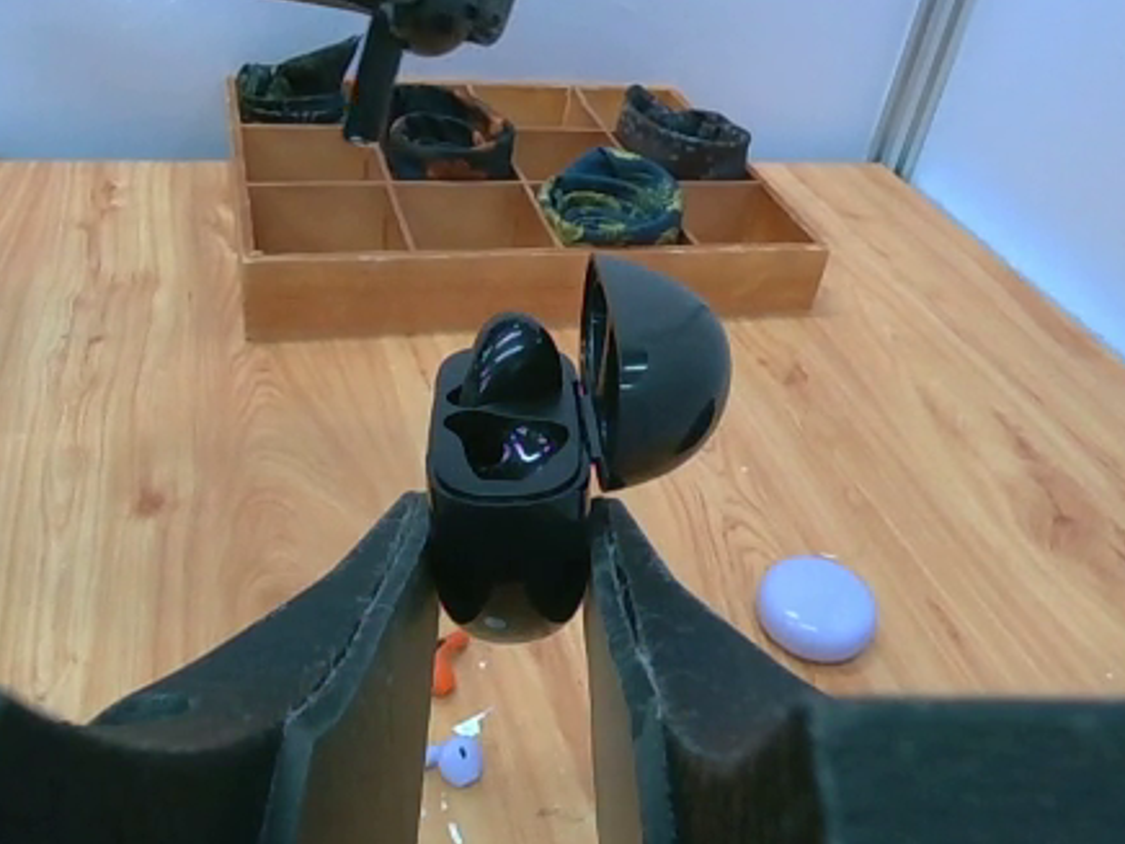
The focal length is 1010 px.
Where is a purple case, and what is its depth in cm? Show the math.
Pixel: (819, 607)
Edges: (757, 610), (878, 610)
Apparent span = 878 − 757 = 121 px
Actual span ≈ 5.0 cm
Distance from the camera = focal length × actual span / apparent span = 1010 × 5.0 / 121 = 41.7 cm
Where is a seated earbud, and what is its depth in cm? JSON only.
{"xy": [509, 365], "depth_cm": 13.0}
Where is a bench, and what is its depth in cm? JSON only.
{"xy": [127, 447], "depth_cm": 45.6}
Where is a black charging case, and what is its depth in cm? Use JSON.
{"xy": [514, 512], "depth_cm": 11.7}
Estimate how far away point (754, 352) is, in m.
0.596
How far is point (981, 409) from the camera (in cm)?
58.4
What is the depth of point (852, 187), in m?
0.828
